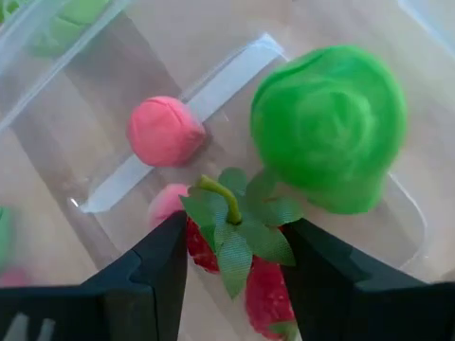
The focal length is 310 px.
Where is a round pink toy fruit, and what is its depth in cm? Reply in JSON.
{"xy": [166, 133], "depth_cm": 11.9}
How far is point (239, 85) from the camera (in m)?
0.138
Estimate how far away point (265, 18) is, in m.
0.136
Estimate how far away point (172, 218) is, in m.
0.098
